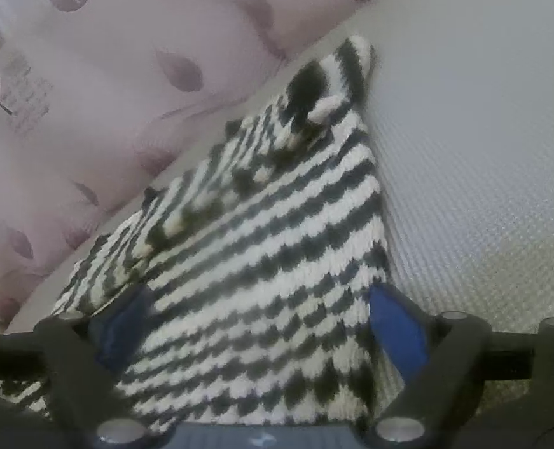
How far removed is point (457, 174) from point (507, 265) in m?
0.071

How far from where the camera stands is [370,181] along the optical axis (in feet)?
0.849

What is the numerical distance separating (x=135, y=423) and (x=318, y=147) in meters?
0.292

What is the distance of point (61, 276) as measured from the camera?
2.700ft

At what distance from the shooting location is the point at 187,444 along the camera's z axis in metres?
0.056

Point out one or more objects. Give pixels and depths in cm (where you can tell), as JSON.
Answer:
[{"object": "curtain", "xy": [13, 40], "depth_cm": 66.7}, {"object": "sweater", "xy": [268, 262]}]

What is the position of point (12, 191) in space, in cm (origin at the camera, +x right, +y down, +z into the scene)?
(-53.0, -5.8, 85.2)

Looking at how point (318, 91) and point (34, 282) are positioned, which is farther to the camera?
point (34, 282)

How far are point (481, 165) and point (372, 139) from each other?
0.347 feet

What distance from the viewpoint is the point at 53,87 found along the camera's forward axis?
71.5 centimetres

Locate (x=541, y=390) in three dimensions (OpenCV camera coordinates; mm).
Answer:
(40, 26, 62)

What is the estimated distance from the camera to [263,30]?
67.2cm

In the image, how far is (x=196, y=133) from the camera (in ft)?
2.550

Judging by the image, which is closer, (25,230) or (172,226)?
(172,226)

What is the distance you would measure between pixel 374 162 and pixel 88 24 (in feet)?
1.994

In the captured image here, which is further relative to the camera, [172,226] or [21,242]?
[21,242]

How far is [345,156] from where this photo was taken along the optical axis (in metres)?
0.298

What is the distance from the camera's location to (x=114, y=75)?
28.62 inches
